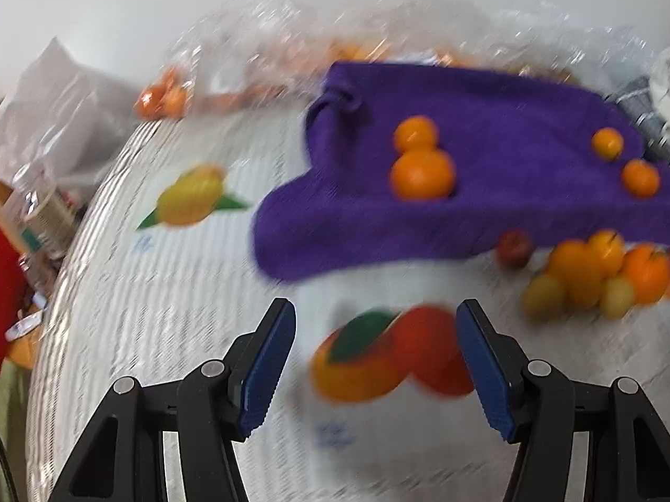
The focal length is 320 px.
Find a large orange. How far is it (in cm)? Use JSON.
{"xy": [423, 174], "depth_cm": 19.1}
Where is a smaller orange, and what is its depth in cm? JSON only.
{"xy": [607, 140], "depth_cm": 25.3}
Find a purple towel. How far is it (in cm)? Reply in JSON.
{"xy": [516, 136], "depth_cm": 27.8}
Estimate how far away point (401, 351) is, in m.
0.148
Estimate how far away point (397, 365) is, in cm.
14.3
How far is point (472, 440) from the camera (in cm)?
11.7
